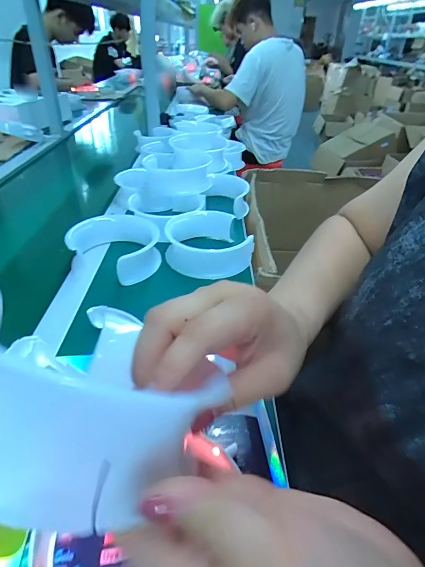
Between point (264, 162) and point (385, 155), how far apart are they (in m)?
1.032

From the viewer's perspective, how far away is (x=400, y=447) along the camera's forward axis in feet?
0.586

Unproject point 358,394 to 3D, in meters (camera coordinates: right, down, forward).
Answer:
(0.089, 0.067, 0.214)

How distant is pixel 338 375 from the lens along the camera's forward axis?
247 mm

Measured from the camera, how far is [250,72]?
1593 millimetres

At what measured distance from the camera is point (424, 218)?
0.711 feet

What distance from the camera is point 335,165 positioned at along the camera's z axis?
2462 millimetres

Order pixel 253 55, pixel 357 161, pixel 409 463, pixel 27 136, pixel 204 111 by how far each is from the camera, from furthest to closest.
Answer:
pixel 357 161 → pixel 253 55 → pixel 204 111 → pixel 27 136 → pixel 409 463

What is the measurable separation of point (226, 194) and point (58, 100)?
107.4 centimetres

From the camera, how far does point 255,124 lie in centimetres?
174.5

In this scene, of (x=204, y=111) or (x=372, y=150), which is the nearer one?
(x=204, y=111)

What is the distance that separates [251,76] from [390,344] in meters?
1.709

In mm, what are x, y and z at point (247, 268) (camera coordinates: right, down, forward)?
(59, -25, 584)

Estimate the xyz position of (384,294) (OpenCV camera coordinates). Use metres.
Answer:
(0.108, 0.007, 0.221)

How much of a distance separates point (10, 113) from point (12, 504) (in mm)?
1510

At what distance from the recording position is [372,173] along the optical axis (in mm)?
2267

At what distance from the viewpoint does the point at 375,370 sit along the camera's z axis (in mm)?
206

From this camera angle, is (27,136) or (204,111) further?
(204,111)

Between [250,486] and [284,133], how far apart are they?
188.0 cm

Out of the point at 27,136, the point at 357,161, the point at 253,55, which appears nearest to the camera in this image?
the point at 27,136

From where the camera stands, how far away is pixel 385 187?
0.372 m

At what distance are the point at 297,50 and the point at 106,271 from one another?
1670mm

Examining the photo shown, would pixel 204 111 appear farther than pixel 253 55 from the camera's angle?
No
